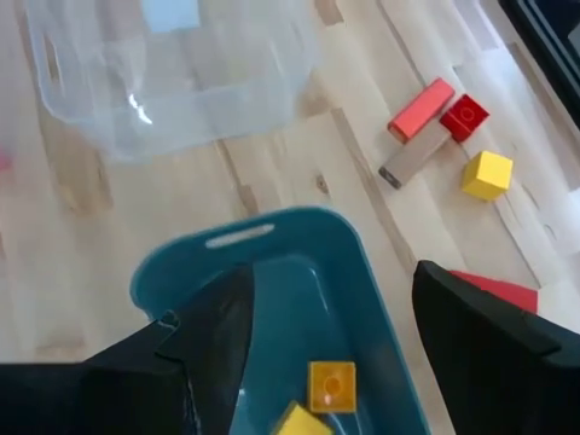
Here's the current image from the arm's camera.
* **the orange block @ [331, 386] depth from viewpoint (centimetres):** 27.5
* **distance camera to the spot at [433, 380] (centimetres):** 30.6
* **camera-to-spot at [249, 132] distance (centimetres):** 35.8
